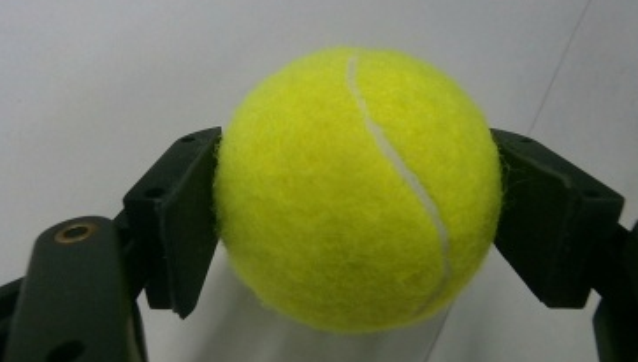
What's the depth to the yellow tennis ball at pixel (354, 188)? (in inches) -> 2.9in or so.
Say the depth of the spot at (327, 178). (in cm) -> Looks like 7.6cm.
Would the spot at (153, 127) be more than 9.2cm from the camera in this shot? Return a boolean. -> True
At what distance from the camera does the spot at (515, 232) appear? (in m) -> Close to 0.092m.
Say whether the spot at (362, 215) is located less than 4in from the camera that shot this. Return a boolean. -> True
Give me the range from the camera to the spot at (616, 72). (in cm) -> Looks like 18.3cm.
